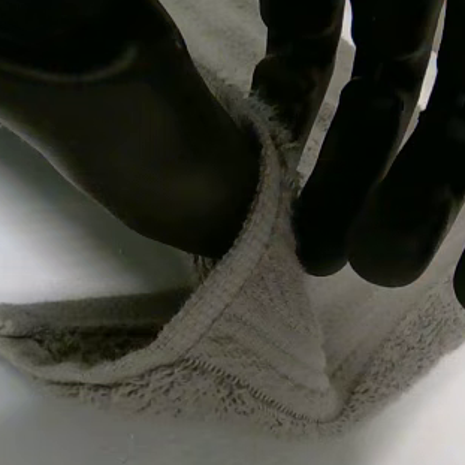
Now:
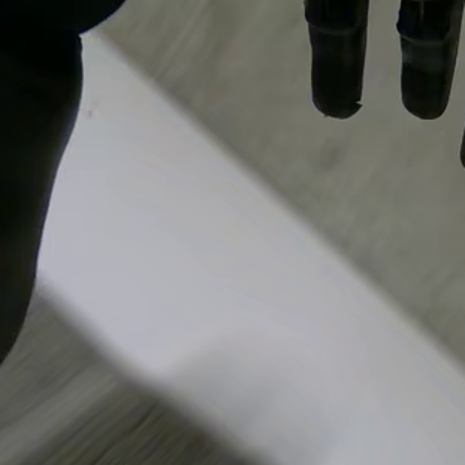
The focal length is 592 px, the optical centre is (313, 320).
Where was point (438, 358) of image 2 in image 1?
out of view
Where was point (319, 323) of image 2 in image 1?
out of view
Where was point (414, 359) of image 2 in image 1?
out of view
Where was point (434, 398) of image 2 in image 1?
out of view
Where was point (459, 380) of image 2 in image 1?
out of view
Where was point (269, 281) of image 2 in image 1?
out of view
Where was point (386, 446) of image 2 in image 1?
out of view
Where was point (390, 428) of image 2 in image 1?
out of view
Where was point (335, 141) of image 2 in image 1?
out of view
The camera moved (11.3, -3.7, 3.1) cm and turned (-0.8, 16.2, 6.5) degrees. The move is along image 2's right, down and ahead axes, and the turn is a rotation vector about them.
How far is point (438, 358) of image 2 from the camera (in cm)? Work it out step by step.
Same point in image 1: out of view, so can't triangulate
Depth by eye ≈ 61.1 cm
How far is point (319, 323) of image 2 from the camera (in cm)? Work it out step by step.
Same point in image 1: out of view, so can't triangulate
Depth by eye ≈ 52.2 cm
